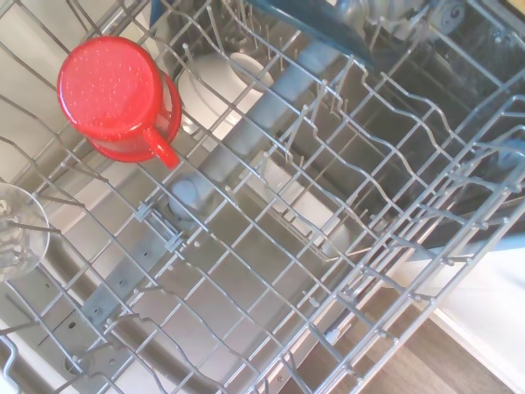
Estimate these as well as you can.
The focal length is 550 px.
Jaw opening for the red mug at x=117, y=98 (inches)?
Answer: 3.0 in
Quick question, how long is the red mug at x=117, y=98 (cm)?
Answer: 11.2 cm
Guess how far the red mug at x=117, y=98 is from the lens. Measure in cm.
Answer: 42.0 cm
